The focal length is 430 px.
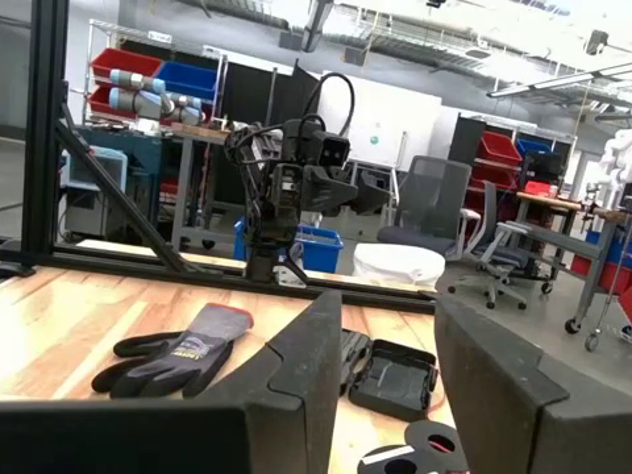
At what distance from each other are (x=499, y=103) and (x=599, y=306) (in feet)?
10.11

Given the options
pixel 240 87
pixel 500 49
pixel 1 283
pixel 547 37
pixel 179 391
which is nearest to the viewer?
pixel 179 391

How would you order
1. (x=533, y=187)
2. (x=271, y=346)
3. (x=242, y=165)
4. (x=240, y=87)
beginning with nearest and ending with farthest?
1. (x=271, y=346)
2. (x=242, y=165)
3. (x=240, y=87)
4. (x=533, y=187)

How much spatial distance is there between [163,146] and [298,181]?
2167mm

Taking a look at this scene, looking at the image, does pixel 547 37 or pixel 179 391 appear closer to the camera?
pixel 179 391

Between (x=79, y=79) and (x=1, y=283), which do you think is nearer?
(x=1, y=283)

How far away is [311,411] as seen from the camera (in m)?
0.06

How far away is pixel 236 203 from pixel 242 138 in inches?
105.54

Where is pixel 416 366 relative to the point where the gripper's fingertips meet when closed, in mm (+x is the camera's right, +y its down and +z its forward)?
(120, 160, 473)

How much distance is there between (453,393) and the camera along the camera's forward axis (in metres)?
0.09

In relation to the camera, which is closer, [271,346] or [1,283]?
[271,346]

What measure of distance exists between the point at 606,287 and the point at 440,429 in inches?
130.29

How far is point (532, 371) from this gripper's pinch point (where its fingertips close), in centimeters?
4.6

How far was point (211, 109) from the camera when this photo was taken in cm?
326.3

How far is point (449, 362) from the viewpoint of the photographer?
0.09 m

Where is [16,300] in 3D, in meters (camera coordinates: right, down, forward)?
(-0.392, 0.084, 0.592)

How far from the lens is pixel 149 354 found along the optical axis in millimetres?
487

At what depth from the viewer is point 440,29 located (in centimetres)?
488.9

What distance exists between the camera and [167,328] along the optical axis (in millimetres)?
584

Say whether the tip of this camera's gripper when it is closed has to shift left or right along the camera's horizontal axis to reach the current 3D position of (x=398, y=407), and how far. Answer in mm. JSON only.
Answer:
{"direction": "right", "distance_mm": 71}

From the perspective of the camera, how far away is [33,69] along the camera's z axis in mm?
656

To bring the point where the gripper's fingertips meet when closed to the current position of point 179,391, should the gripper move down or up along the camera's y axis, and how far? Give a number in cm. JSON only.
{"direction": "down", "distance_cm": 13.8}

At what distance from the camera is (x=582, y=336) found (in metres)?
3.08

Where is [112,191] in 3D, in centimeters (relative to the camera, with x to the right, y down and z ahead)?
(-32.2, -7.2, 70.8)

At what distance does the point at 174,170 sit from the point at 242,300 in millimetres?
2240

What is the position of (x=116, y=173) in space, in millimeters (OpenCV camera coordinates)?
(-1038, -334, 2323)

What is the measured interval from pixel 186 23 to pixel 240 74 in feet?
6.66
